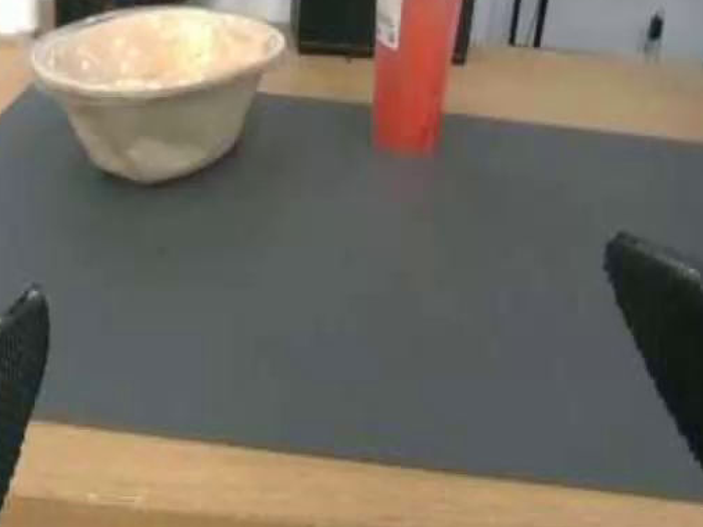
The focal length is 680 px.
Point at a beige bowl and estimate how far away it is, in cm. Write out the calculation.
Location: (154, 86)
Edges: (67, 114), (272, 63)
Size in pixels = sqrt((272 - 67)^2 + (114 - 63)^2) = 211 px
Actual size ≈ 14.4 cm
Depth = focal length * actual size / size in pixels = 680 * 14.4 / 211 = 46.4 cm
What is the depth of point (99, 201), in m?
0.463
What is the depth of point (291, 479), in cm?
28.1
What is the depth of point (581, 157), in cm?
59.3
